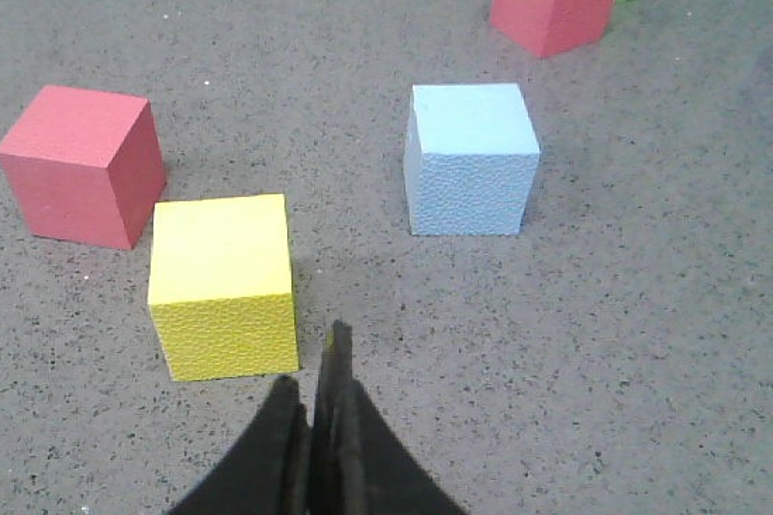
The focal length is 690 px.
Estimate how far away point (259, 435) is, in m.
0.09
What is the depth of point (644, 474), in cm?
29.5
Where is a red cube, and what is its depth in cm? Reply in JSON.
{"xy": [552, 7], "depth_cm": 47.7}
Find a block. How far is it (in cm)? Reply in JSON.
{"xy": [79, 158], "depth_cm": 34.1}
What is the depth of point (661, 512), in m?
0.28
